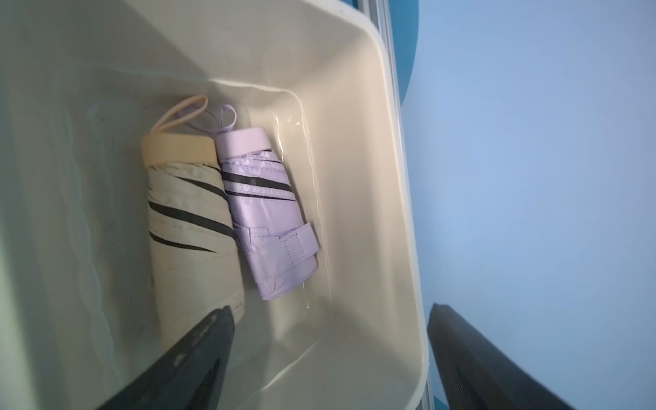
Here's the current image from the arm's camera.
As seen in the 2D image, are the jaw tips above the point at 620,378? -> Yes.
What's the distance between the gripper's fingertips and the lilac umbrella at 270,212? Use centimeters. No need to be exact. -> Roughly 13 cm.
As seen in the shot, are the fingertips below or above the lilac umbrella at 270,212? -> Below.
